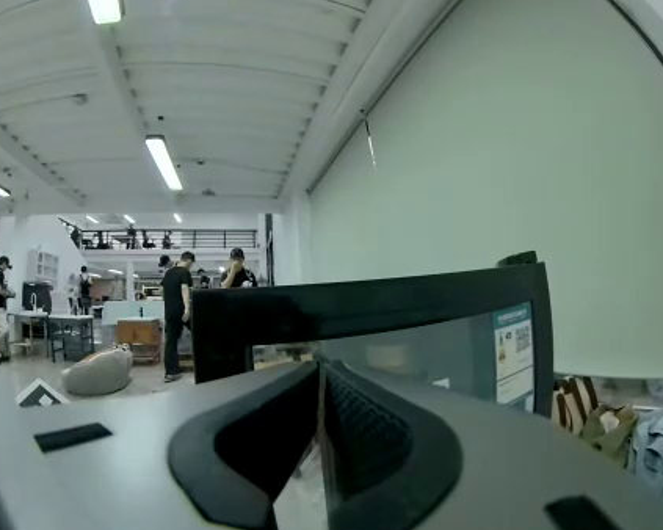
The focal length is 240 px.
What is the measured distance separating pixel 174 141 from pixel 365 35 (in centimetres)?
238.4

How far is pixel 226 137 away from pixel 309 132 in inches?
39.23

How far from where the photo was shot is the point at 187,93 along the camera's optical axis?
1.669 meters

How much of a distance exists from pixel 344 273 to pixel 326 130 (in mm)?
1461

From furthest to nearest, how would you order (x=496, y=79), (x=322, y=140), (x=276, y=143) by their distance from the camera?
(x=276, y=143)
(x=322, y=140)
(x=496, y=79)

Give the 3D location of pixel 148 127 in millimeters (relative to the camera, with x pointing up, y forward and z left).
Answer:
(1479, 1948, 2031)

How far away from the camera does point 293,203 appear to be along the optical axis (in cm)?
338.1

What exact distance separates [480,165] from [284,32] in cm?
169.0

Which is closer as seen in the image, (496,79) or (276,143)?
(496,79)

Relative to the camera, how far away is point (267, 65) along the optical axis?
155.8 centimetres

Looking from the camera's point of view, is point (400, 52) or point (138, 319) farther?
point (138, 319)

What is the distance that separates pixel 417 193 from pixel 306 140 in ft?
5.761

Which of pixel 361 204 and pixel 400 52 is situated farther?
pixel 361 204

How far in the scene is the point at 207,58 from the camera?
1375 mm

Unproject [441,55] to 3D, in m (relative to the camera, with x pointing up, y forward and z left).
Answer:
(1.230, 1.023, -0.663)

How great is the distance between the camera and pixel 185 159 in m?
2.657

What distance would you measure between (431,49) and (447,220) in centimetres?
110.6

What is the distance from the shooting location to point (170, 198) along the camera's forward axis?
342.7 centimetres

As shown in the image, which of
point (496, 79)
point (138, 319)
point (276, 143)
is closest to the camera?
point (496, 79)

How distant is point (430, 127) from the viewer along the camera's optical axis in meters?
1.225

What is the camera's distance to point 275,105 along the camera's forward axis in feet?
6.752

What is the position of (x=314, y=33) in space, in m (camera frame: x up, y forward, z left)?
(1.751, 1.319, 0.127)

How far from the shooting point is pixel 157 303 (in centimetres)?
355.2
